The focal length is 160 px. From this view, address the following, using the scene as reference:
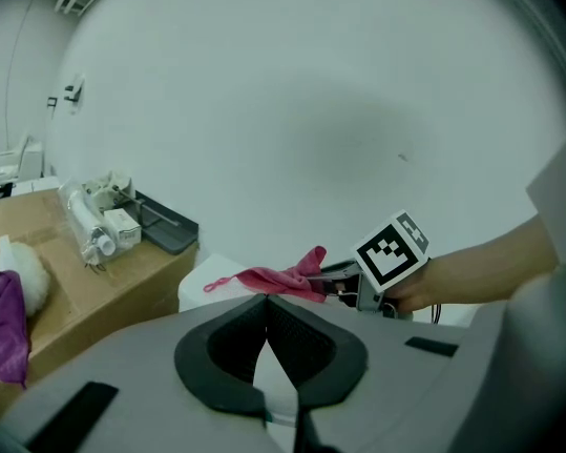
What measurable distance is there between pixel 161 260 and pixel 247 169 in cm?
29.8

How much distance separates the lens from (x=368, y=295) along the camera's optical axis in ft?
0.592

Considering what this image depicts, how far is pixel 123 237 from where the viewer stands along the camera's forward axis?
0.256m

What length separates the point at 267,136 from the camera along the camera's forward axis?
12.58 inches

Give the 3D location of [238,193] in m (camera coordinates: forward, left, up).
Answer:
(0.365, 0.105, 0.078)

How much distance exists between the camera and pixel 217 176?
1.176 feet

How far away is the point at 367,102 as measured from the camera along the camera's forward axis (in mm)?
272

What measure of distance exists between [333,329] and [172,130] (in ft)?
1.741

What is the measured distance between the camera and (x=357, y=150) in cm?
30.7

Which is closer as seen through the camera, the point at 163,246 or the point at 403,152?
the point at 403,152

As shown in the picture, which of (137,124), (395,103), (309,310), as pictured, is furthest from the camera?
(137,124)

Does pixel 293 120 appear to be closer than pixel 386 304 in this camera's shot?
No

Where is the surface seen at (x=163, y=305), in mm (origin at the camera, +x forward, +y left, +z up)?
(337, 317, -222)

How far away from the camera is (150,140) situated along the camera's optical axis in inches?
13.76

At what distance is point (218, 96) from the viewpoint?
0.300 meters

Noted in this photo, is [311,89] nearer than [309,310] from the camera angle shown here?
No

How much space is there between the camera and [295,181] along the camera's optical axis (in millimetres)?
341

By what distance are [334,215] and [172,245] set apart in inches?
15.71

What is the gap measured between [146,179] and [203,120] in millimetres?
276

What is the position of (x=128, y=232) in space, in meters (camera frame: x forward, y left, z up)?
(0.268, 0.353, -0.020)

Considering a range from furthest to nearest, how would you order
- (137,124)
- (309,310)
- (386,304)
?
(137,124)
(386,304)
(309,310)

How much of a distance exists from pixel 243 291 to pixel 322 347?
0.207 meters

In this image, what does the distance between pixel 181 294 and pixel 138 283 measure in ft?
0.422
